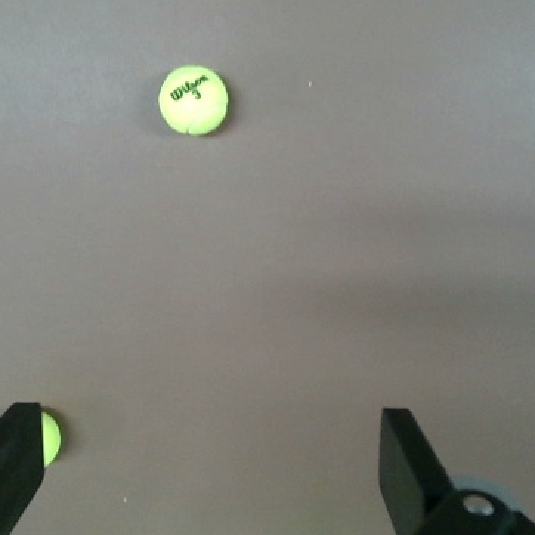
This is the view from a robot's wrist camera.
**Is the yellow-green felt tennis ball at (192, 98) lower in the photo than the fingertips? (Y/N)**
N

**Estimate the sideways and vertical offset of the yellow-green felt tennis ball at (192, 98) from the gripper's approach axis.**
left 1.7 inches, then up 5.8 inches

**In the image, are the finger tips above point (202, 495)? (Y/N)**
Y

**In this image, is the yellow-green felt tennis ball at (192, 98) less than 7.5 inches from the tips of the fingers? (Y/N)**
N

